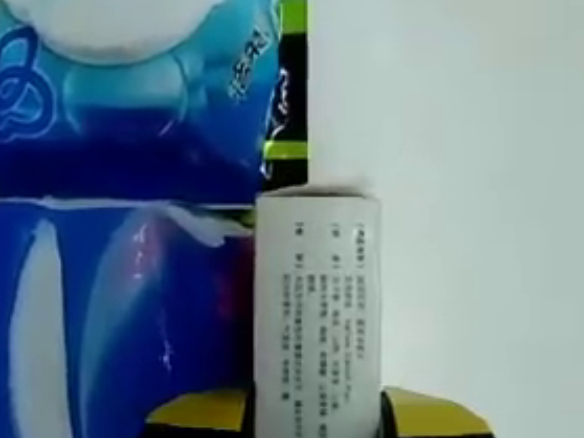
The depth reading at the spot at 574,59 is 16.8 centimetres.
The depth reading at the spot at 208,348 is 10.4 centimetres.
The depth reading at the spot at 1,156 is 10.8 centimetres.
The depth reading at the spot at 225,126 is 11.7 centimetres.
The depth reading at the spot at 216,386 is 10.3 centimetres.
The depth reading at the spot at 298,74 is 16.1 centimetres.
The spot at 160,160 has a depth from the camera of 11.3 centimetres.
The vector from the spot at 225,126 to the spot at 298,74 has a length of 5.7 centimetres.
